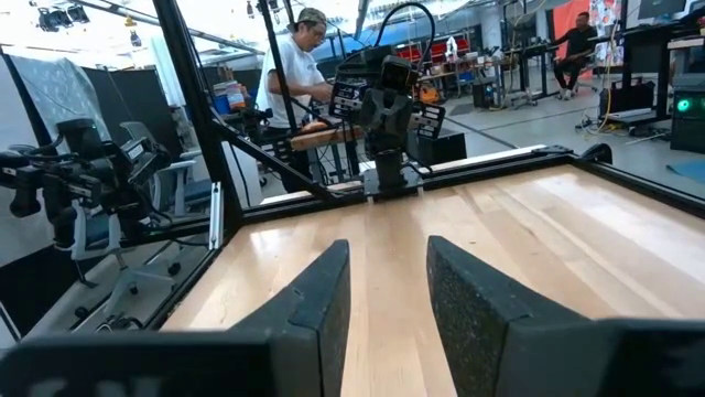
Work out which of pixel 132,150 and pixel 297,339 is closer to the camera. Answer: pixel 297,339
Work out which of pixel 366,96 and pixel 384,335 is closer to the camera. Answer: pixel 384,335
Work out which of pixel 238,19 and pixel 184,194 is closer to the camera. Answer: pixel 184,194
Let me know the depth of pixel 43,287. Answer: about 251.8 cm
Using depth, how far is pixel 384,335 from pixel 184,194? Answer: about 266.2 cm
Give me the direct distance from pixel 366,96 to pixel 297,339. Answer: about 55.9 cm
